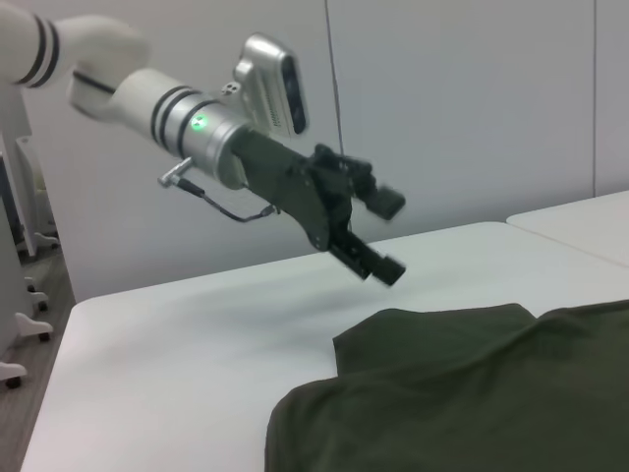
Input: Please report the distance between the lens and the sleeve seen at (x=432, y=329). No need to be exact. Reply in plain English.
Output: It's roughly 0.55 m from the lens.
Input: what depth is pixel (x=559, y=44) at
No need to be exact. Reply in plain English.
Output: The depth is 0.89 m.
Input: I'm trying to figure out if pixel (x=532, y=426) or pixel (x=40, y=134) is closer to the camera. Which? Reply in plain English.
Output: Going with pixel (x=532, y=426).
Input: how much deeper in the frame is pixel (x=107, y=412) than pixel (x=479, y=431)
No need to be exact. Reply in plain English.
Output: Approximately 0.09 m.
